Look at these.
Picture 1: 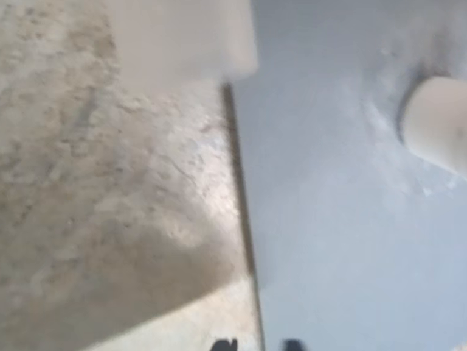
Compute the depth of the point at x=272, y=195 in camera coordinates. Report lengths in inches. It's about 4.3 in away.
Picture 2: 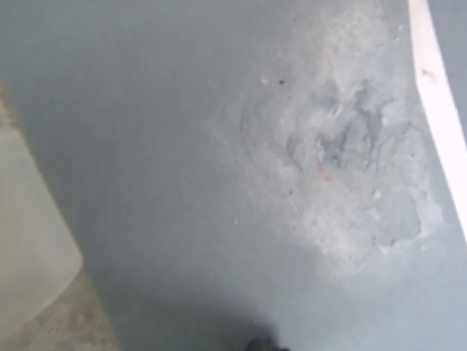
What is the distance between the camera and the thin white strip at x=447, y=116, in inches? The camera is 3.7 in from the thin white strip at x=447, y=116.
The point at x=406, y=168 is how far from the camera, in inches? 3.8 in, roughly.
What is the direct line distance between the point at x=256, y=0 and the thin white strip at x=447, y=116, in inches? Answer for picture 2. Somewhere around 2.1 in.
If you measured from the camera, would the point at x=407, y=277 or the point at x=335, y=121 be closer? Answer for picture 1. The point at x=335, y=121, I think.
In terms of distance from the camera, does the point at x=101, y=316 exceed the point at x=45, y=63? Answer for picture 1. yes
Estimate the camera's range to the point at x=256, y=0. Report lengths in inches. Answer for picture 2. About 3.1 in from the camera.
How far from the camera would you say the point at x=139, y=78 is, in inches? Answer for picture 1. The camera is 3.4 in from the point at x=139, y=78.
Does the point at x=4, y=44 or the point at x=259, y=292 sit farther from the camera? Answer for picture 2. The point at x=259, y=292, I'd say.
